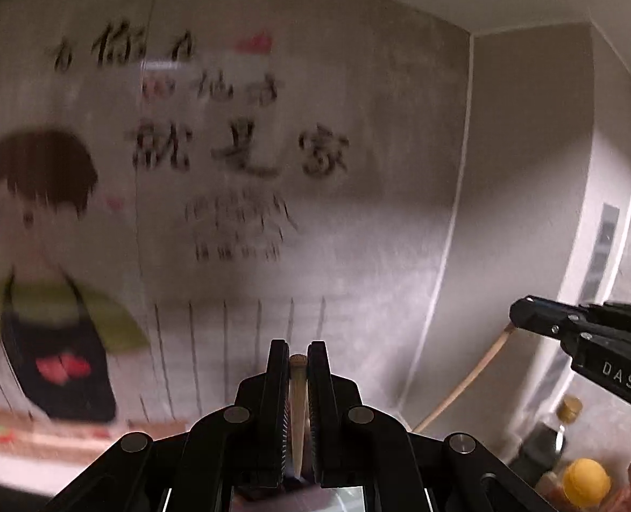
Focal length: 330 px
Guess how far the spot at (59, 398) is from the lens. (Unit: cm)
Somewhere near 33.3 centimetres.
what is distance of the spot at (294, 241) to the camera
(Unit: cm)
Depth: 37.4 centimetres.
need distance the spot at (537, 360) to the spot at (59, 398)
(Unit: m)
Estimated: 0.629 metres.
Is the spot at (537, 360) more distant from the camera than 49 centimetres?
No.
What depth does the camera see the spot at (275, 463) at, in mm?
The camera is 65 millimetres from the spot at (275, 463).
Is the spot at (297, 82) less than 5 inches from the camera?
No.
